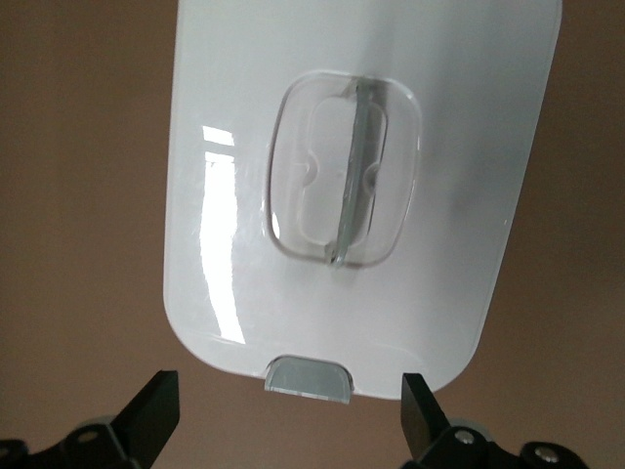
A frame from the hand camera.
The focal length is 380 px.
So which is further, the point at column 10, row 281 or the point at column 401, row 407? The point at column 10, row 281.
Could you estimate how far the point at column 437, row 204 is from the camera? Approx. 255 mm.
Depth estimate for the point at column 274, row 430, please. Approx. 472 mm.
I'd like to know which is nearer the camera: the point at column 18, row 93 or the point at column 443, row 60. The point at column 443, row 60.
